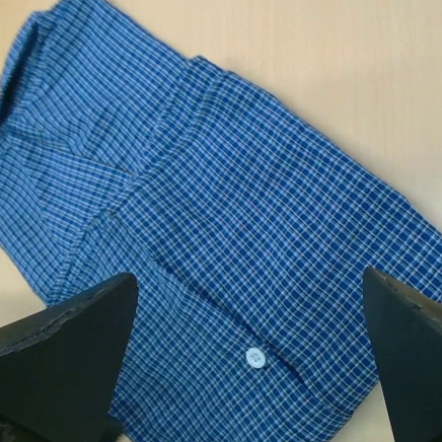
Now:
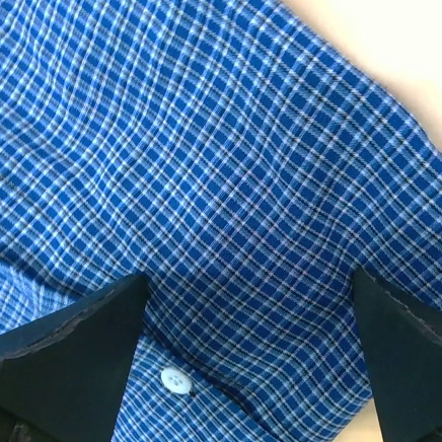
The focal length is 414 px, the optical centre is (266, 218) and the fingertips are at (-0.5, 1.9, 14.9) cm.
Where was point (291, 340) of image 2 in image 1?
[329, 332]
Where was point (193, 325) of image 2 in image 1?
[270, 319]
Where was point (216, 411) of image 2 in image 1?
[279, 380]
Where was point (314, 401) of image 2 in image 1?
[343, 376]
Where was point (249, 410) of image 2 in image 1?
[301, 380]
